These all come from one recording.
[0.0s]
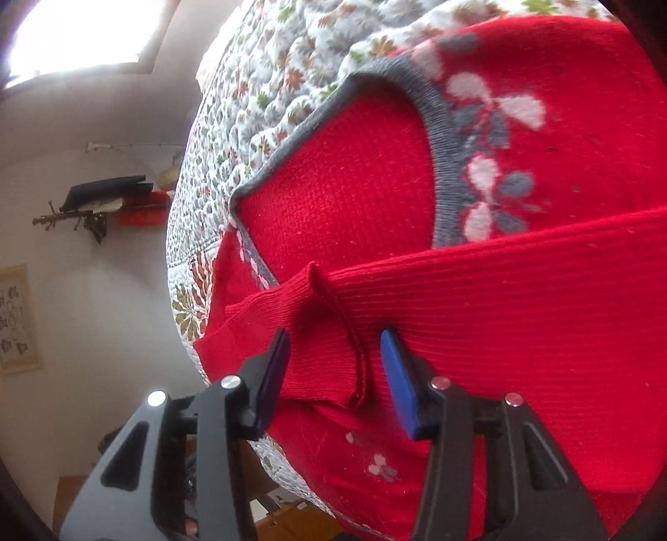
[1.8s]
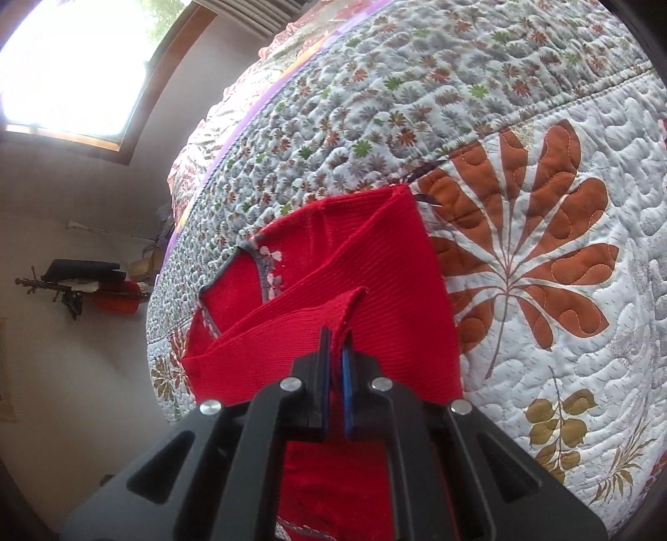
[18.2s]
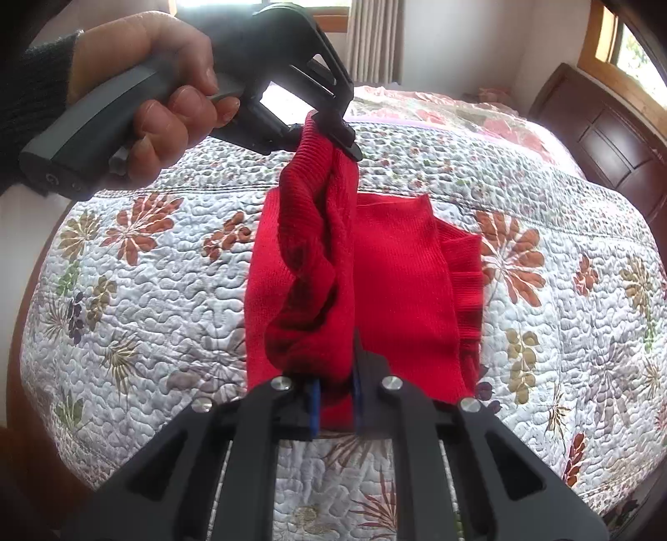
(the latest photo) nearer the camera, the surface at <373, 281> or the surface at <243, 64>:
The surface at <243, 64>.
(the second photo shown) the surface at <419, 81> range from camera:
5 inches.
